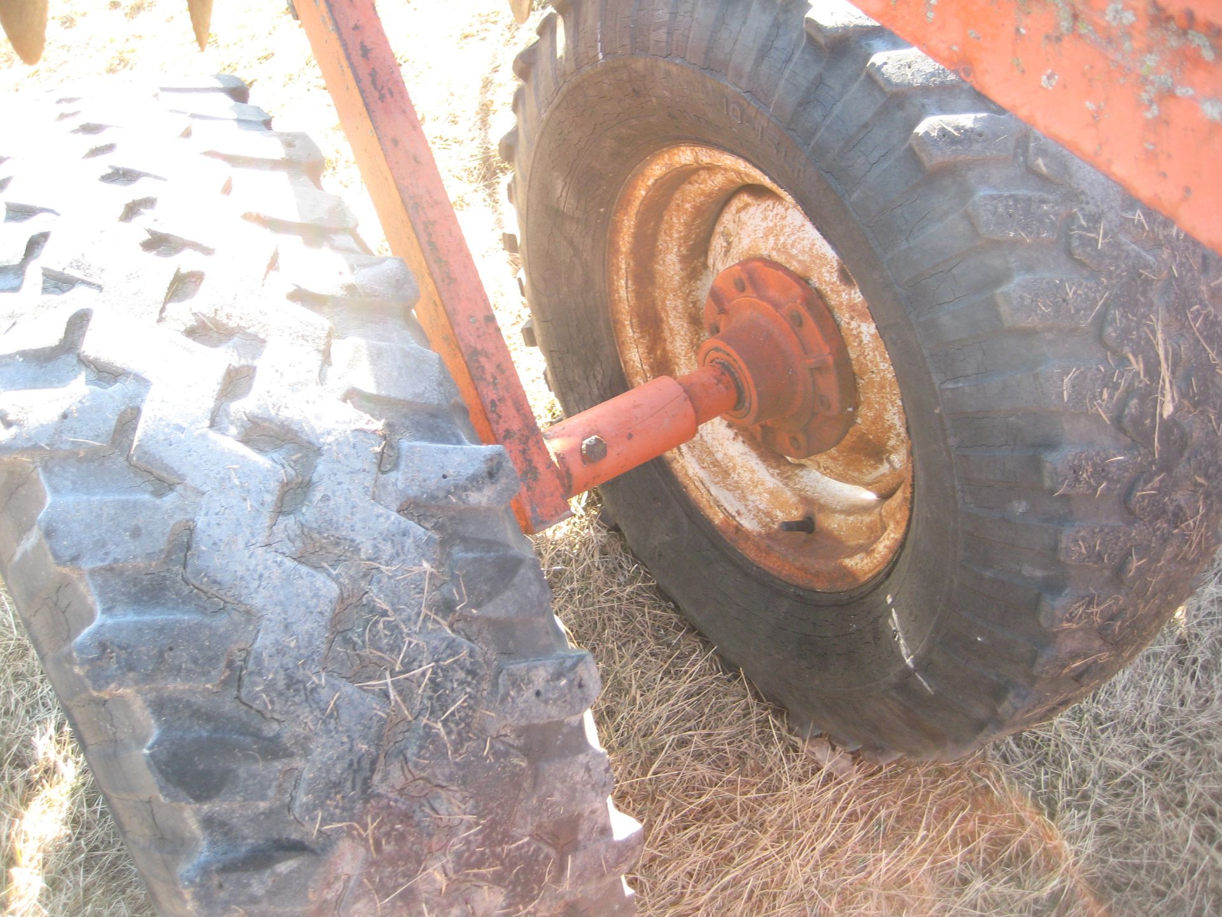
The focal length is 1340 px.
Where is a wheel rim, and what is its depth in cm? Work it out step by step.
Pixel: (722, 456)
Edges: (657, 155), (858, 584)
Size in pixels = √((858 - 657)² + (584 - 155)²) = 474 px
True size ≈ 44.3 cm
Distance = focal length · true size / size in pixels = 1340 · 44.3 / 474 = 125.2 cm
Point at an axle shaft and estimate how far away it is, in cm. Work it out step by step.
Pixel: (638, 425)
Edges: (557, 463), (733, 381)
Size in pixels = √((733 - 557)² + (463 - 381)²) = 194 px
True size ≈ 16.2 cm
Distance = focal length · true size / size in pixels = 1340 · 16.2 / 194 = 111.9 cm
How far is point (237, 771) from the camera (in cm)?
80.9
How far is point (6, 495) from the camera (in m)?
0.865
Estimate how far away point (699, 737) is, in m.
1.259
